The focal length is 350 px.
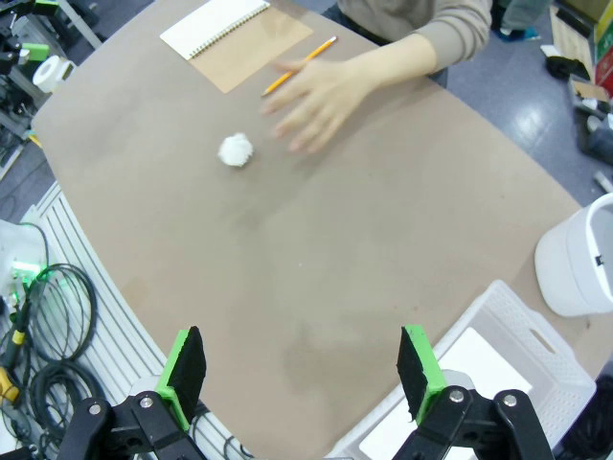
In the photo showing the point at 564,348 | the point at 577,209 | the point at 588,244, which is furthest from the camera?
the point at 577,209

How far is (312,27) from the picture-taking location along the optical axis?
57.2 centimetres

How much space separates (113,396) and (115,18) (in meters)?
2.867

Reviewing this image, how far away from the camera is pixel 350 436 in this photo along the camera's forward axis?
1.169ft

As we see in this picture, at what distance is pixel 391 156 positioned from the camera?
484mm

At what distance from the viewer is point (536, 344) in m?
0.355

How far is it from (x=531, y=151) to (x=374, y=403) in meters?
1.501

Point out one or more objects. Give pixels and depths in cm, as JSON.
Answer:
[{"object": "basket", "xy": [498, 307], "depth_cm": 37.9}, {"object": "ball", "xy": [237, 149], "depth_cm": 49.8}]

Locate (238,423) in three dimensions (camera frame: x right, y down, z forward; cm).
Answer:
(-9.1, 24.6, 41.4)

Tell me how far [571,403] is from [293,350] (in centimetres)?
37.8

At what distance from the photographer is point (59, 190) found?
72.8 centimetres

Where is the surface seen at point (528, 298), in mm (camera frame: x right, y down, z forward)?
(304, 82, 406)

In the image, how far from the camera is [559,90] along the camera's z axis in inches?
56.14

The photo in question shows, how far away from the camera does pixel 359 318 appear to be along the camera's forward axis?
0.432 m

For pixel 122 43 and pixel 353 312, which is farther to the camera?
pixel 122 43

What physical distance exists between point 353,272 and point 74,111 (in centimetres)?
67.8

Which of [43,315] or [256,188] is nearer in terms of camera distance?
[256,188]

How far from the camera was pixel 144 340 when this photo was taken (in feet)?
1.939
